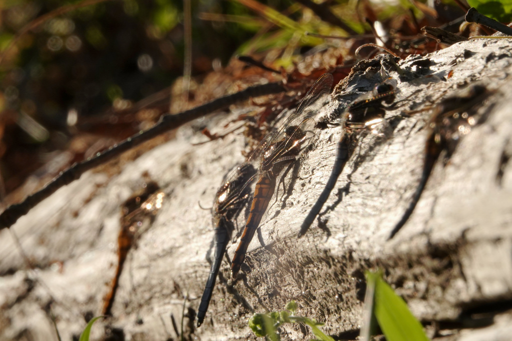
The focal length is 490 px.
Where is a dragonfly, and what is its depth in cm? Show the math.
Pixel: (281, 158)
Edges: (232, 277), (326, 73)
Apparent span = √((326 − 232)² + (277 − 73)²) = 225 px
True span ≈ 4.5 cm
Depth = focal length × true span ÷ apparent span = 490 × 4.5 ÷ 225 = 9.8 cm
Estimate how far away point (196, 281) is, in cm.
10.1
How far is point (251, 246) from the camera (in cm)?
9.3
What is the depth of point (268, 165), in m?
0.099
